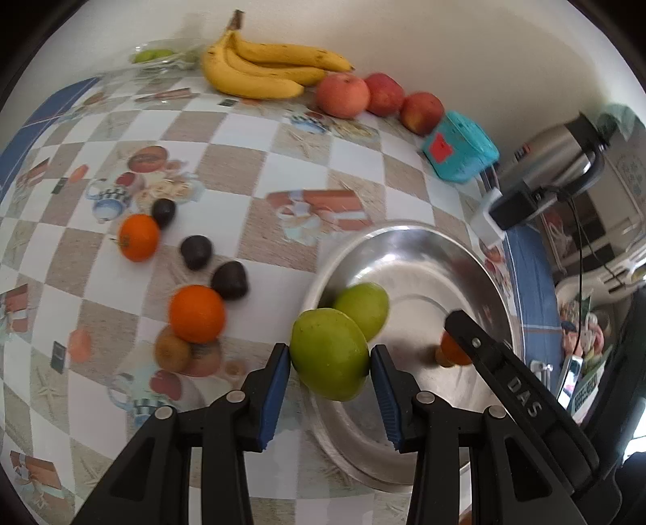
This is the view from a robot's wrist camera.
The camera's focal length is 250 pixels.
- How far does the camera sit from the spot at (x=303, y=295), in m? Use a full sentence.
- From the lens, the spot at (x=303, y=295) is about 0.194 m away.
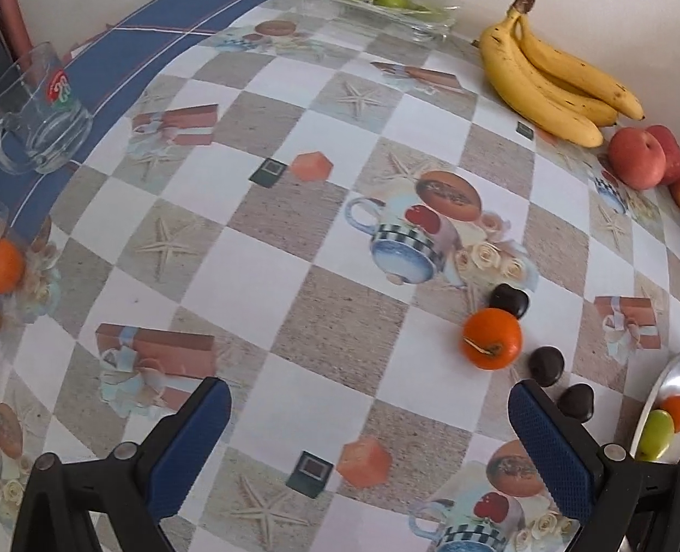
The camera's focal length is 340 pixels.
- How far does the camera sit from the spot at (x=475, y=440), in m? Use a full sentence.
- From the lens, the spot at (x=475, y=440) is about 0.176 m away.
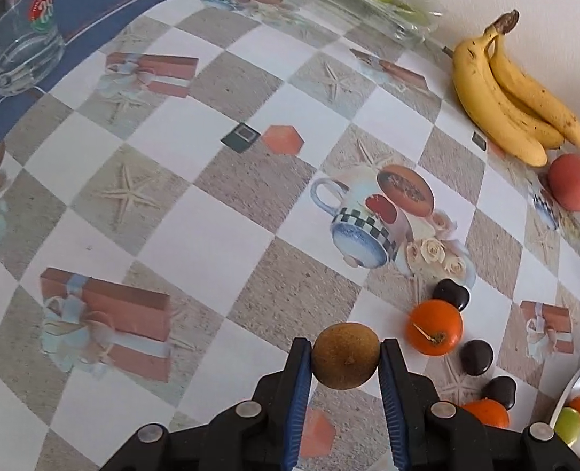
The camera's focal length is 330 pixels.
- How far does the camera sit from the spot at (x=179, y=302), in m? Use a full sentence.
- From the lens, the spot at (x=179, y=302) is about 0.184 m away.
